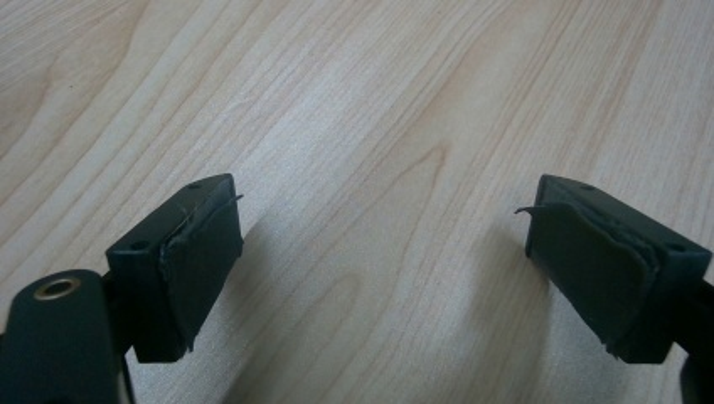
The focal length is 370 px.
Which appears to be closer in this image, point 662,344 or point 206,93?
point 662,344

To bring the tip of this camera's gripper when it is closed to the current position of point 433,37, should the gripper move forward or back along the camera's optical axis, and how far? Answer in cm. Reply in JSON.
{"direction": "forward", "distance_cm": 2.4}

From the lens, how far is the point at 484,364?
90 millimetres

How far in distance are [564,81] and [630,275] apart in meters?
0.089

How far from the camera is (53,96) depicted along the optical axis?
0.406ft

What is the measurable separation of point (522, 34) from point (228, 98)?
11.0 cm

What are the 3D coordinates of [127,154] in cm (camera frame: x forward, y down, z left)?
(11.4, -1.5, 7.2)

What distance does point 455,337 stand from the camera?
0.303 feet

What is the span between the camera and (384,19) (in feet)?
0.457

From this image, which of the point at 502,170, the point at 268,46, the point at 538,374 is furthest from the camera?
the point at 268,46

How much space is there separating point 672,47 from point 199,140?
17.2 cm

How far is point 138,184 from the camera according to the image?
110 millimetres

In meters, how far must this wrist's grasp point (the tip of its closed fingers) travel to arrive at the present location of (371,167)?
0.014

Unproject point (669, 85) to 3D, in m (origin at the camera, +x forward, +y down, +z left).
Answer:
(0.127, -0.041, -0.109)

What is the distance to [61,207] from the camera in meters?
0.106

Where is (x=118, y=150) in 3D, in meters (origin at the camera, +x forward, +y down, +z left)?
(0.115, -0.016, 0.075)

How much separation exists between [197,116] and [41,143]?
49mm

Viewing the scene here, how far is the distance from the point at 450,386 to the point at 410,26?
0.122m

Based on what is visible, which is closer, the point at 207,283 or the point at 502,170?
the point at 207,283

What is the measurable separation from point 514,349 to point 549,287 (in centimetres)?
2.0

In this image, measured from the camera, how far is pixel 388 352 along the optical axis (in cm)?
9.1

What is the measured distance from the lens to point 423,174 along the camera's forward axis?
0.112 m

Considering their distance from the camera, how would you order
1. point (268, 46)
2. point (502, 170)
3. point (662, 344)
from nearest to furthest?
point (662, 344) < point (502, 170) < point (268, 46)

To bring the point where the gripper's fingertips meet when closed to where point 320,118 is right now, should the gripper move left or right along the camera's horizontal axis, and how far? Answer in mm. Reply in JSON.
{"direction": "left", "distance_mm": 22}

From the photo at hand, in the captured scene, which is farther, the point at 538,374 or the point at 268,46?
the point at 268,46

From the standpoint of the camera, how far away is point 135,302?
6.1 cm

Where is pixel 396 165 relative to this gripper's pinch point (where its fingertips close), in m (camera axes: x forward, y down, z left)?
(0.001, -0.013, -0.002)
